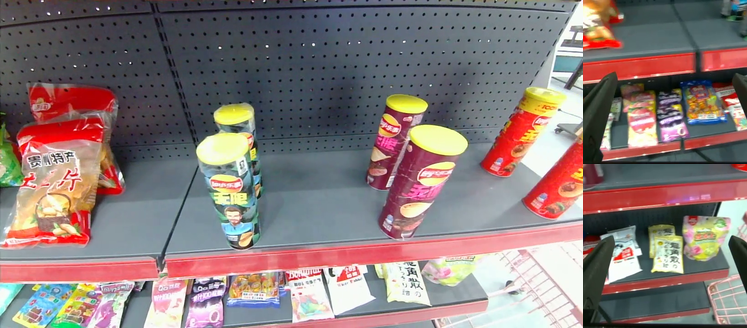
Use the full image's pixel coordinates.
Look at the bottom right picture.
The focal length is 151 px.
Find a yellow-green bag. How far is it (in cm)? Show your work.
Pixel: (705, 237)
Endpoints: (683, 237), (723, 239)
Span in pixels = sqrt((723 - 683)^2 + (239 - 237)^2) = 40 px
Actual span: about 15.8 cm
Distance = focal length * actual span / span in pixels = 151 * 15.8 / 40 = 59.6 cm
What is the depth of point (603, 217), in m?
0.72
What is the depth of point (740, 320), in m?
0.92
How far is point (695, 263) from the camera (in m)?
0.67
